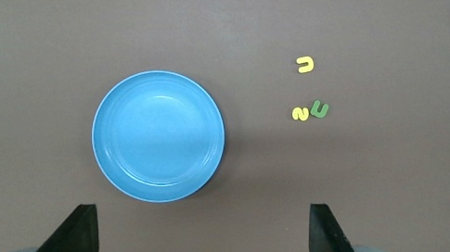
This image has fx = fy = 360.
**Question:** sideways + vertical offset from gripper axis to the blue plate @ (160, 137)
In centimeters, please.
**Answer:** left: 9.4 cm; down: 6.7 cm

